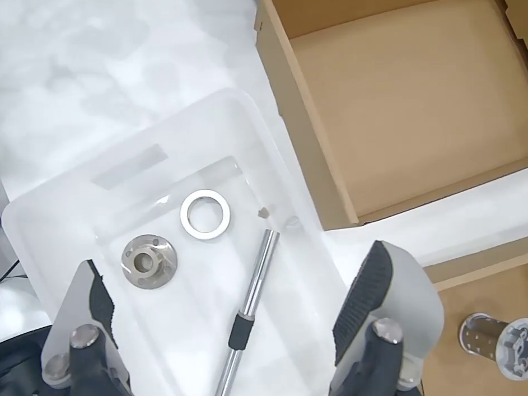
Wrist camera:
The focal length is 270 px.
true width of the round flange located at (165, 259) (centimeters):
5.4
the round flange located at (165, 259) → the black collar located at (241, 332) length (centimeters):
10.4
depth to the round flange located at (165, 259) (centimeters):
26.8
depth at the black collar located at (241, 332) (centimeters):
26.4
